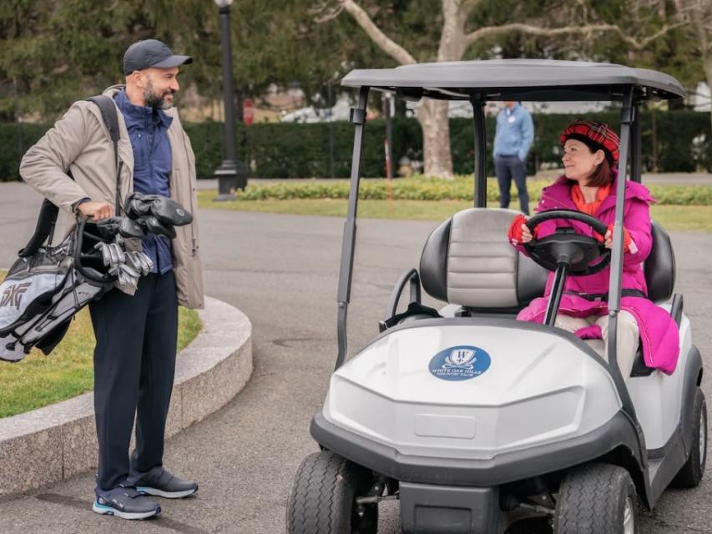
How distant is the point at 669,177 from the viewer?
80.6 ft

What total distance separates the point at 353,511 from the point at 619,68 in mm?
1678

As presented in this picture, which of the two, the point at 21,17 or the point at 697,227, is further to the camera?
the point at 21,17

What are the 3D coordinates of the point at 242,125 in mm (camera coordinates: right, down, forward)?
(-2585, -3222, 26292)

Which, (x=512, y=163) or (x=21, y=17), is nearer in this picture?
(x=512, y=163)

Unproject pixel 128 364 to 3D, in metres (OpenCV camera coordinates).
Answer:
(-0.83, 0.36, 4.22)

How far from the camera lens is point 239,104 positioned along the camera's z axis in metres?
29.0

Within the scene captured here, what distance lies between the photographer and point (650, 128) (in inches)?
1043

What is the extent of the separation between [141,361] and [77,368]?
1.59 meters

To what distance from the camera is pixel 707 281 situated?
9.80 m

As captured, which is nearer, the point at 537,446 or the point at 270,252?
the point at 537,446

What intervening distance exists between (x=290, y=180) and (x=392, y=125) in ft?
9.87

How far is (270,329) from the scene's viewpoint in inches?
311

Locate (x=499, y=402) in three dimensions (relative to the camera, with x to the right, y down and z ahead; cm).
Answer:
(41, 39, 332)

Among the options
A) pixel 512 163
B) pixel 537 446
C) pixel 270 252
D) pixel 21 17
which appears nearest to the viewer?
pixel 537 446

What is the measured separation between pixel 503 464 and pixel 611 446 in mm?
337

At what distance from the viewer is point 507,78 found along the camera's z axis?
3721mm

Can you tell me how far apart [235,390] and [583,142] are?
2617 mm

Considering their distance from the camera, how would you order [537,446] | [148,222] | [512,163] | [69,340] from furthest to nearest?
[512,163] > [69,340] > [148,222] > [537,446]

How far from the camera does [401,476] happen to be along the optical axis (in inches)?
130

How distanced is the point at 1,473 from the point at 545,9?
74.8 ft

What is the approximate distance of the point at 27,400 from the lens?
5178mm

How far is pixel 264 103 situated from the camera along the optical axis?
2937 cm
